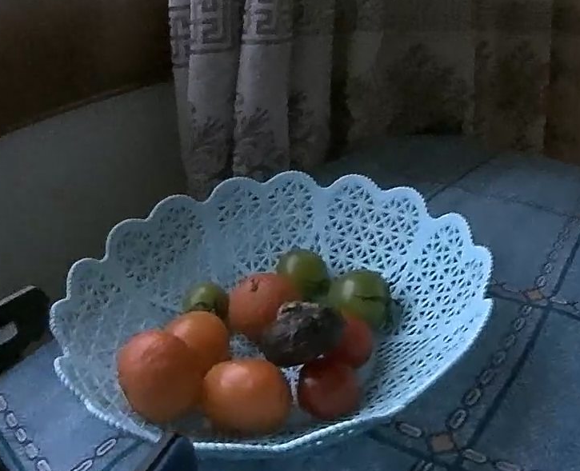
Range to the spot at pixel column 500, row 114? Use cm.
73.7 cm

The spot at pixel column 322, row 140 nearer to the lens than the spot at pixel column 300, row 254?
no

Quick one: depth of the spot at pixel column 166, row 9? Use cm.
39.1 cm

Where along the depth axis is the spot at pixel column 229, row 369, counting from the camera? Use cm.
20.1 cm

